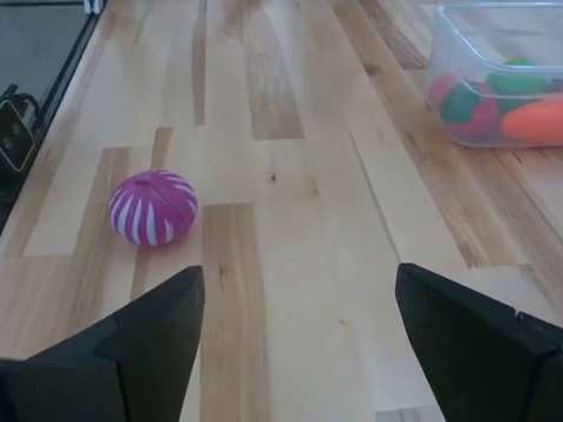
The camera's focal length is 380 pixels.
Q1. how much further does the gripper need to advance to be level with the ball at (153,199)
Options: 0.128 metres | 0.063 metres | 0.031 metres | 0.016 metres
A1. 0.128 metres

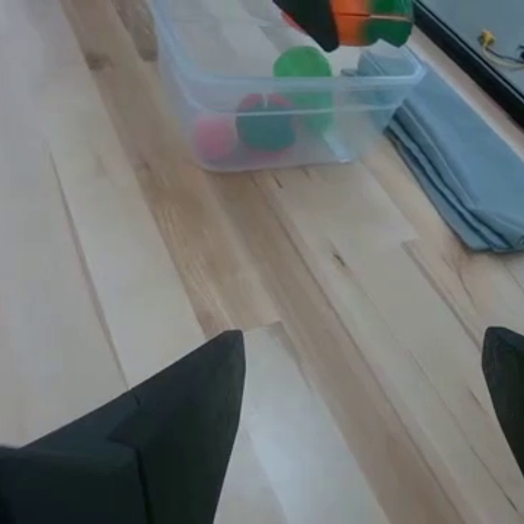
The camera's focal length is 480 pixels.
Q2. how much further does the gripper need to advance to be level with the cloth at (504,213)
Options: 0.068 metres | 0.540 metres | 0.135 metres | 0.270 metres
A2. 0.270 metres

